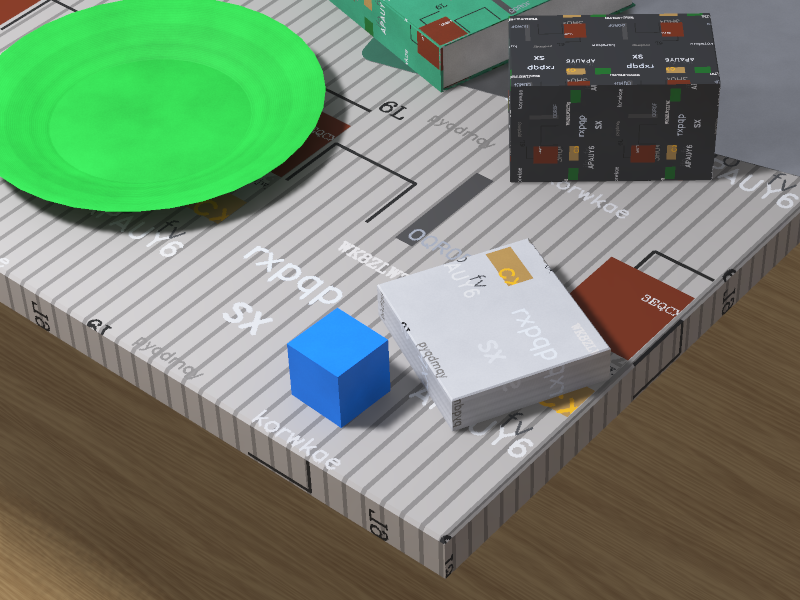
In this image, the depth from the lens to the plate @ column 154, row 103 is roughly 4.2 feet.
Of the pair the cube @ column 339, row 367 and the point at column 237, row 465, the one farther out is the point at column 237, row 465.
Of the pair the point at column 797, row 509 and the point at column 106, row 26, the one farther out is the point at column 797, row 509.
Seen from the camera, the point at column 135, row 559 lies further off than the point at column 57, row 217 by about 2.3 feet.
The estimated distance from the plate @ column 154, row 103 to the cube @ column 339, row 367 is 1.0 feet.
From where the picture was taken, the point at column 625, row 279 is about 3.8 feet away.
